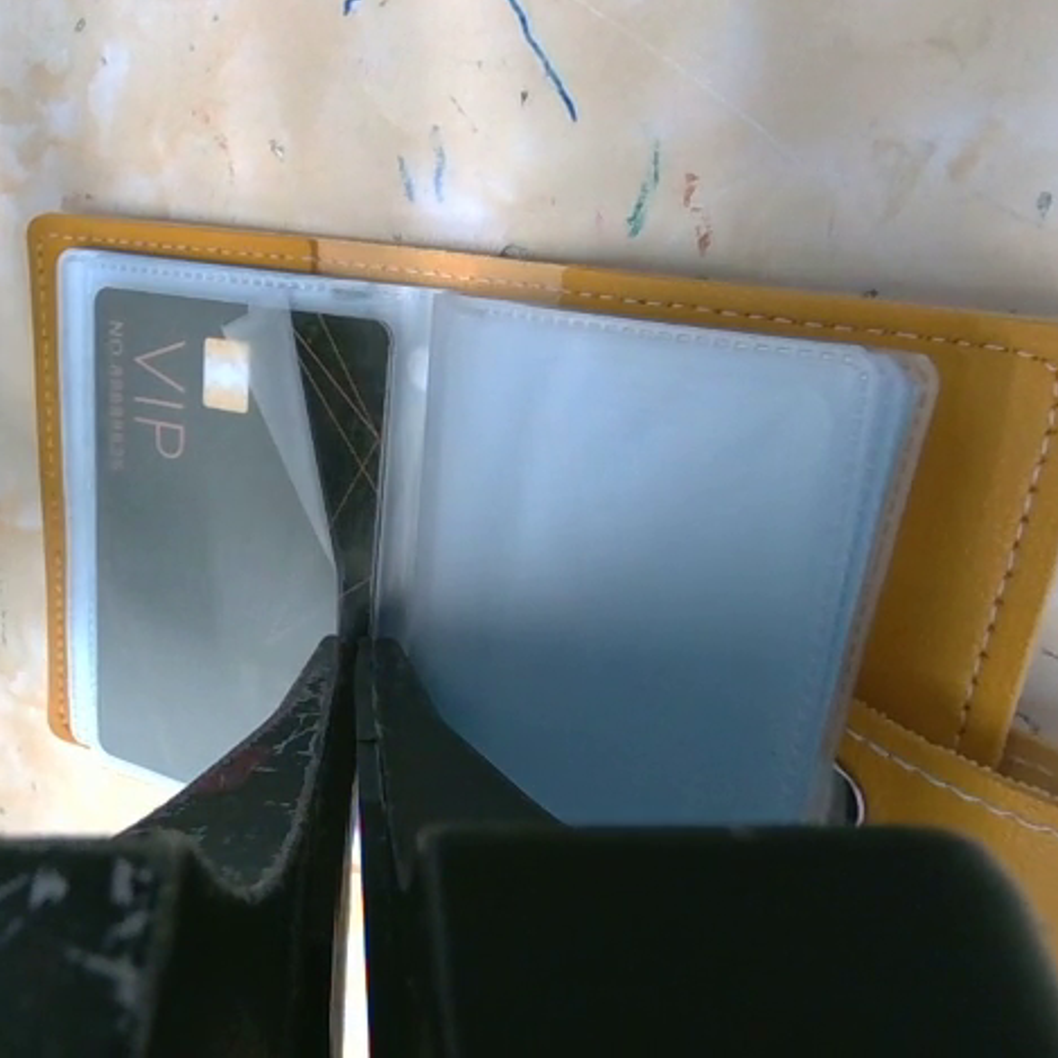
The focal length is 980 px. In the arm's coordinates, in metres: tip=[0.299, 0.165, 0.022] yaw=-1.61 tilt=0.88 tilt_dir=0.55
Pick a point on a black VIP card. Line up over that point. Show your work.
Black VIP card: at (237, 391)
Going straight down, the gripper lands at: (397, 641)
Offset right in the image ≈ -0.022 m
Offset up in the image ≈ 0.040 m
Image right, in the arm's axes = (cos(yaw), sin(yaw)) = (cos(-1.61), sin(-1.61)) = (-0.039, -0.999)
Image up, in the arm's axes = (-sin(yaw), cos(yaw)) = (0.999, -0.039)
Move = offset right * image right + offset up * image up = -0.022 * (-0.039, -0.999) + 0.040 * (0.999, -0.039) = (0.041, 0.020) m
Goal = tip + move = (0.299, 0.165) + (0.041, 0.020) = (0.340, 0.185) m
Distance to move = sqrt(0.041^2 + 0.020^2) = 0.046 m
Lined up to begin with (within 0.02 m)? 0.046 >= 0.02, so no
